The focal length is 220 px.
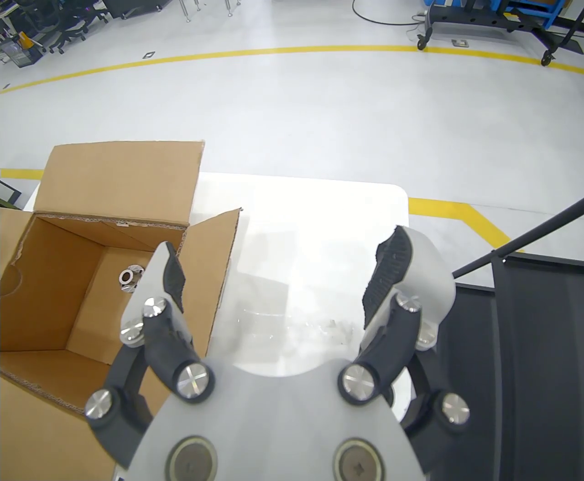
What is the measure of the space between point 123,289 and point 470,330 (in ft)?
3.636

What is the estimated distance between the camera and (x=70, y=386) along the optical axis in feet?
0.871

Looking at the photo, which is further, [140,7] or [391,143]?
[140,7]

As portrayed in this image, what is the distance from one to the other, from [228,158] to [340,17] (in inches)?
71.01

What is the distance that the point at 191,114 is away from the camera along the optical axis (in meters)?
1.578

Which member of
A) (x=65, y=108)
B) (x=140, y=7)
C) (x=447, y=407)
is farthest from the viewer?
(x=140, y=7)

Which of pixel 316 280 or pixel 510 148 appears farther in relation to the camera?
pixel 510 148

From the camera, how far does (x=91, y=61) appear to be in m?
2.281

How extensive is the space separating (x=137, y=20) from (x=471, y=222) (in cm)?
417.5

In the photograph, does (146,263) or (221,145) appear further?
(221,145)

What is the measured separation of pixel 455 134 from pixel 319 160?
0.794 meters

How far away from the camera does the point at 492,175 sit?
103.1cm

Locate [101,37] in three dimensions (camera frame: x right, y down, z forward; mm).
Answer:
(-2363, -2586, 2546)

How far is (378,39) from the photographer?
63.77 inches

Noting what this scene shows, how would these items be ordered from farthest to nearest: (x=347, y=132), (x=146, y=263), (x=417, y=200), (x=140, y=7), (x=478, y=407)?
(x=140, y=7)
(x=347, y=132)
(x=417, y=200)
(x=478, y=407)
(x=146, y=263)

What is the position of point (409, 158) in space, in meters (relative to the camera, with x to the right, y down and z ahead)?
(0.682, -0.410, 1.144)

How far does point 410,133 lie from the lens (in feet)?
3.967

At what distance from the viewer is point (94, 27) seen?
9.084 feet

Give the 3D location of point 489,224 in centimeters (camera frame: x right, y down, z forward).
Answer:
(95.3, -4.5, 94.0)

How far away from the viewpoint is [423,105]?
127.7 cm

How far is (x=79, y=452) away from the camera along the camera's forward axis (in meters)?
0.194

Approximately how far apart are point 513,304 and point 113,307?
910mm

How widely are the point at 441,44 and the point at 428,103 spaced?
75.6 cm
